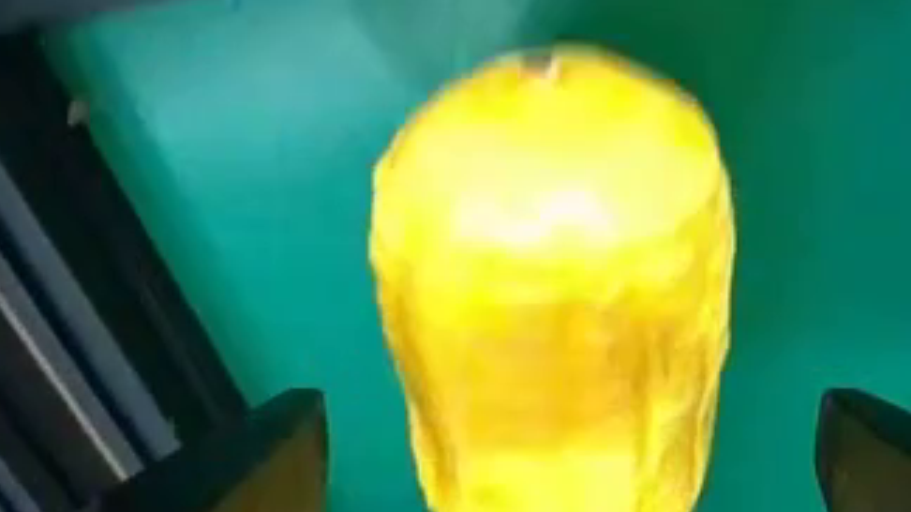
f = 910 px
### Checking: how far is the yellow pepper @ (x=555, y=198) from my camera right now (centimetres)? Reply in plain English.
Roughly 7.9 centimetres.

### From the wrist camera's point of view, how high or low is the yellow pepper relative to the gripper's aim (centimetres)? Reply in plain English.
Target offset 3.5 centimetres up.

